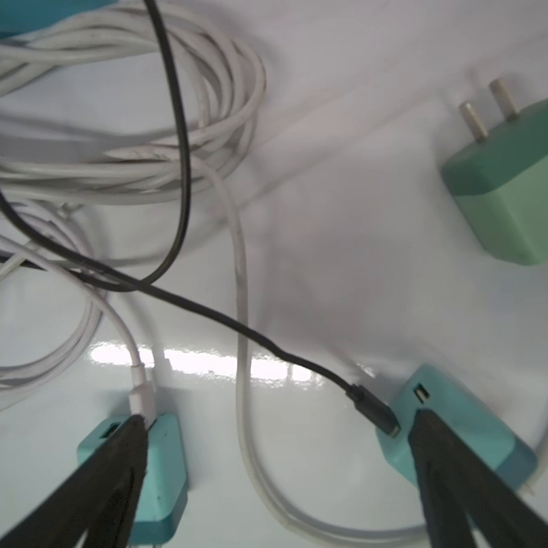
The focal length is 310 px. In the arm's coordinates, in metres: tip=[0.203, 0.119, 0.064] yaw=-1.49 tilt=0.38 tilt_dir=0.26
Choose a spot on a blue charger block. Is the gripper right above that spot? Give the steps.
Blue charger block: at (455, 398)
Spot straight below the gripper: (281, 363)
Error right in the picture ~ 0.074 m
Error up in the picture ~ -0.004 m
Picture right, in the arm's axes = (cos(yaw), sin(yaw)) = (cos(-1.49), sin(-1.49)) = (0.081, -0.997)
Picture up, in the arm's axes = (-sin(yaw), cos(yaw)) = (0.997, 0.081)
Move = error right * picture right + error up * picture up = 0.074 * (0.081, -0.997) + (-0.004) * (0.997, 0.081) = (0.002, -0.074) m
Target = tip + move = (0.203, 0.119) + (0.002, -0.074) = (0.205, 0.045) m
Distance to move = sqrt(0.002**2 + (-0.074)**2) = 0.074 m
Lined up (within 0.02 m)? 0.074 >= 0.02, so no
